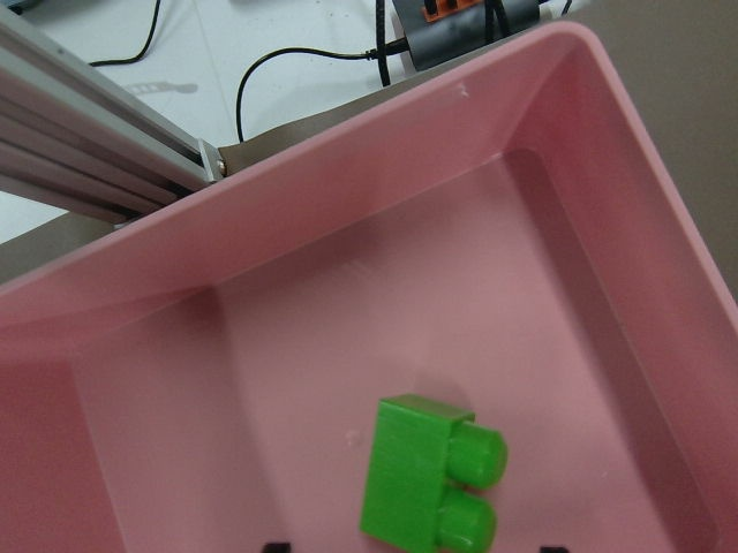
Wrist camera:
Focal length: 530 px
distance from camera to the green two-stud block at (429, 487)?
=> Maybe 24.6 centimetres.
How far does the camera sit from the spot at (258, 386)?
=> About 29.9 centimetres from the camera.
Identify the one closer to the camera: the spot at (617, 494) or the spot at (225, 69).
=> That's the spot at (617, 494).
